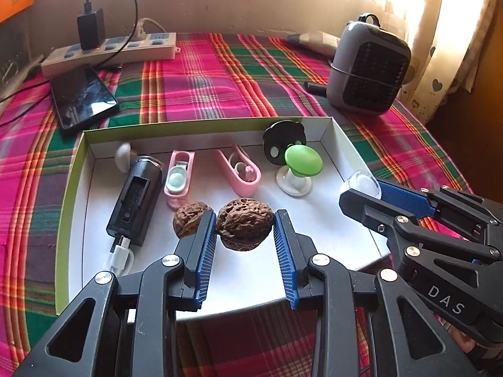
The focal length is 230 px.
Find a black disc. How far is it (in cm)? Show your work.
Location: (283, 139)
Edges: (265, 157), (300, 122)
Span in pixels = √((300 − 265)² + (157 − 122)²) = 49 px
True span ≈ 4.7 cm
Depth = focal length × true span ÷ span in pixels = 230 × 4.7 ÷ 49 = 22.1 cm
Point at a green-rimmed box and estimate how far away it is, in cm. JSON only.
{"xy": [71, 174], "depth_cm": 12.9}
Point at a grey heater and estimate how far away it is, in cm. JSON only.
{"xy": [368, 74], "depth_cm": 25.6}
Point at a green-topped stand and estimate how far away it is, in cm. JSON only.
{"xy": [300, 166], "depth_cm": 17.5}
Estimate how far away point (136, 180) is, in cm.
15.2
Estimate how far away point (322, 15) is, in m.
0.495
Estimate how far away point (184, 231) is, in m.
0.137
